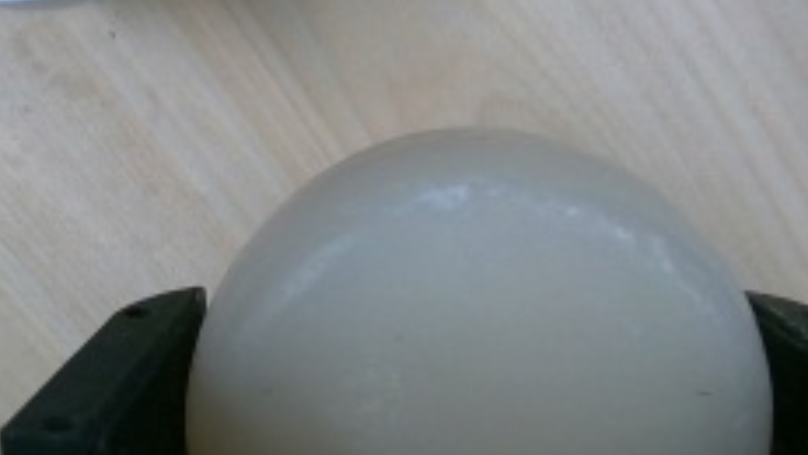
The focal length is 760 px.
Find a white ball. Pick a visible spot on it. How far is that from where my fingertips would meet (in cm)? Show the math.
Where the fingertips would meet: pixel (457, 348), depth ≈ 11.2 cm
White ball: pixel (477, 390), depth ≈ 7.7 cm
Forward = object depth − fingertip depth = 7.7 − 11.2 = -3.5 cm
Right of the fingertips ≈ -0.1 cm
Down from the fingertips ≈ 0.2 cm
Distance = √(forward² + right² + down²) = √((-3.5)² + (-0.1)² + 0.2²) = 3.5 cm
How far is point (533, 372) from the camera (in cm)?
7.7
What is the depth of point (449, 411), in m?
0.08
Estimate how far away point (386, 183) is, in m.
0.08
